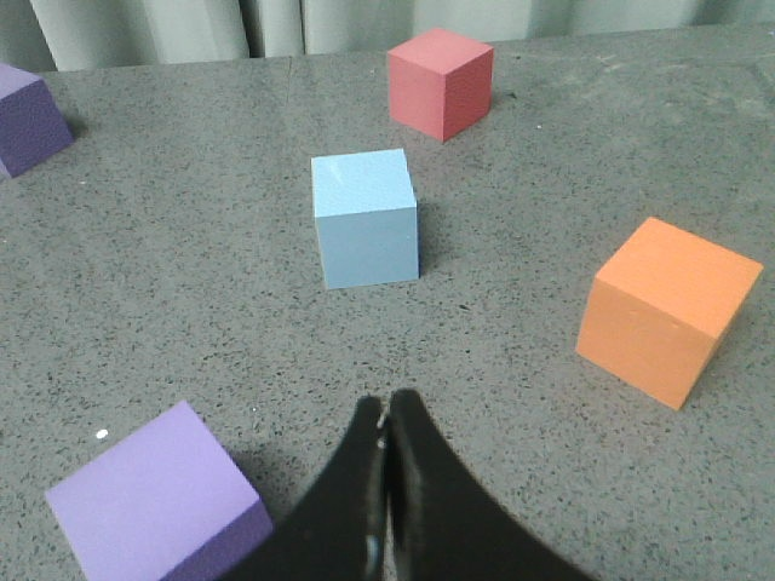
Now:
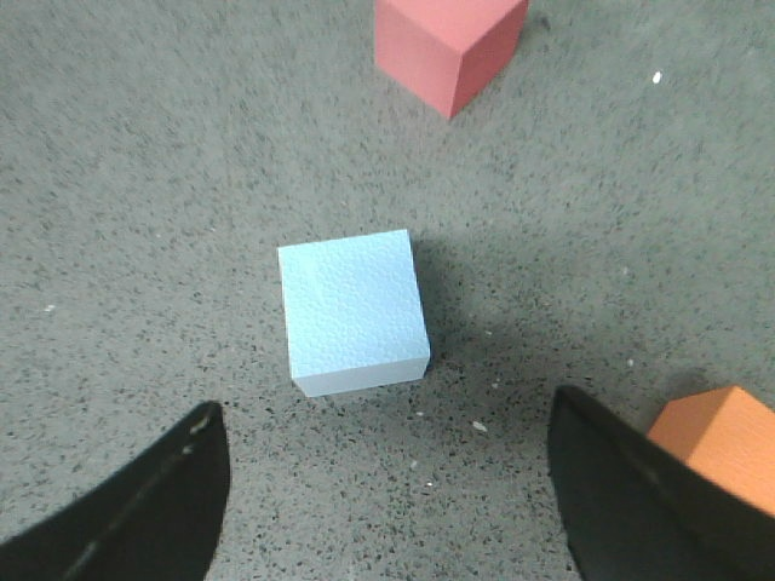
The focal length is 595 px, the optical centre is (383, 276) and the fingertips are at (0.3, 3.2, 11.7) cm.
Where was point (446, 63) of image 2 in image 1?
[435, 88]
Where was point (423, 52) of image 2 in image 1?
[420, 87]
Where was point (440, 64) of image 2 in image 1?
[431, 92]
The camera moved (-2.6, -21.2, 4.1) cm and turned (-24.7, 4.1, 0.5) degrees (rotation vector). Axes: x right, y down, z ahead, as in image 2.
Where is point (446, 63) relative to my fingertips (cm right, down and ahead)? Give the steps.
Match in image 1: (435, 88)
Lens distortion: small
Corrected for the turn = (435, 88) rotated by (24.7, -4.1, -0.5) degrees = (397, -263)
Parallax in y = -263 − 63 = -326 px
Pixels from centre = -263 − 276 = -539 px
Depth = (focal length × move down − pixels from centre × move ahead) ÷ parallax = (595 × (-21.2) − (-539) × 4.1) ÷ (-326) = (-12614 − (-2209.9)) ÷ (-326) = -10404.1 ÷ (-326) = 31.9 cm
Right of the camera = (x − centre x) × depth ÷ focal length = (446 − 383) × 31.9 ÷ 595 = 3.4 cm
Down from the camera = (y − centre y) × depth ÷ focal length = (63 − 276) × 31.9 ÷ 595 = -11.4 cm
Offset = (right, down, depth) − fingertips = (3.4, -11.4, 31.9) − (0.3, 3.2, 11.7) = (3.1, -14.6, 20.2) cm
If I closed now, would that point be between the fingertips? no
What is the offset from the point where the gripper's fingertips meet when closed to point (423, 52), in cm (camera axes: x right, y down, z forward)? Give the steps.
Match in image 1: (420, 87)
Lens distortion: small
Corrected for the turn = (420, 87) rotated by (24.7, -4.1, -0.5) degrees = (378, -265)
Parallax in y = -265 − 52 = -317 px
Pixels from centre = -265 − 276 = -541 px
Depth = (focal length × move down − pixels from centre × move ahead) ÷ parallax = (595 × (-21.2) − (-541) × 4.1) ÷ (-317) = (-12614 − (-2218.1)) ÷ (-317) = -10395.9 ÷ (-317) = 32.8 cm
Right of the camera = (x − centre x) × depth ÷ focal length = (423 − 383) × 32.8 ÷ 595 = 2.2 cm
Down from the camera = (y − centre y) × depth ÷ focal length = (52 − 276) × 32.8 ÷ 595 = -12.3 cm
Offset = (right, down, depth) − fingertips = (2.2, -12.3, 32.8) − (0.3, 3.2, 11.7) = (1.9, -15.5, 21.1) cm
If I closed now, would that point be between the fingertips? no
